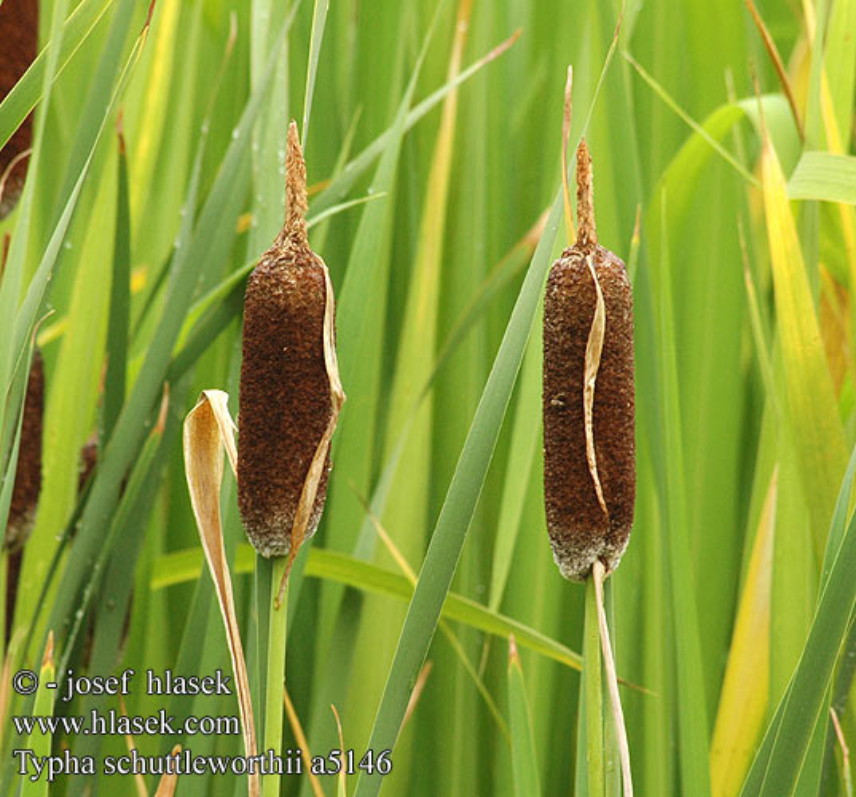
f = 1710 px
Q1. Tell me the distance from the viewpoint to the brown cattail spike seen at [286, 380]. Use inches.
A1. Depth: 18.1 inches.

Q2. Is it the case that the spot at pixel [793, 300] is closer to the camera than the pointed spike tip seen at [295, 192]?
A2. Nope

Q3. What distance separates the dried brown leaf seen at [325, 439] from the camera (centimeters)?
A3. That's 46.1 centimeters.

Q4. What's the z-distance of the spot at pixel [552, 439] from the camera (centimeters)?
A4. The spot at pixel [552, 439] sits about 46.8 centimeters away.

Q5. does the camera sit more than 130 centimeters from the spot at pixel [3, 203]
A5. Nope

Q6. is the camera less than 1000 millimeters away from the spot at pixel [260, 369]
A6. Yep

